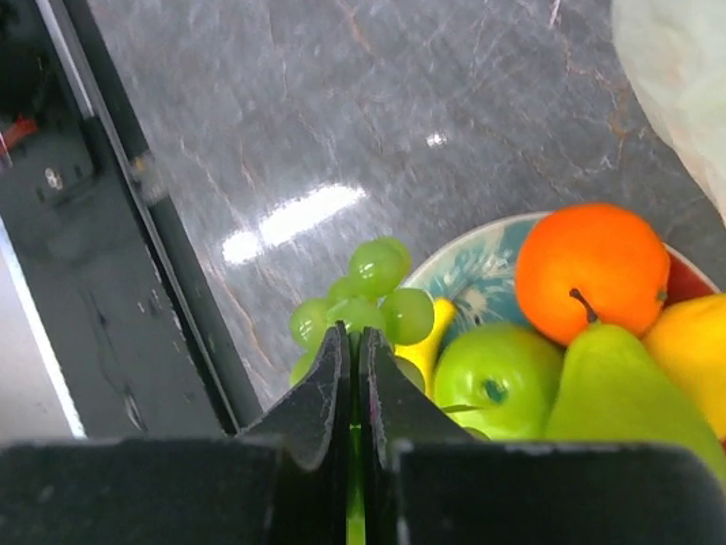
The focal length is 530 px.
(1) Ranking the point at (402, 222) and the point at (546, 529) by distance from the camera, which comes out farther?
Solution: The point at (402, 222)
(2) Ranking the point at (704, 397) and the point at (647, 412) by distance from the camera, which comes out farther?
Solution: The point at (704, 397)
(3) Ranking the point at (289, 25) and the point at (18, 468) by distance from the camera, which comes out farther?
Solution: The point at (289, 25)
(4) Is distance camera to the point at (66, 71) smaller than 40 in?
Solution: Yes
(5) The point at (66, 71) to the point at (647, 412), how far?
Solution: 18.3 in
(6) Measure the point at (402, 222) to the point at (546, 529), straight line.
Solution: 13.1 in
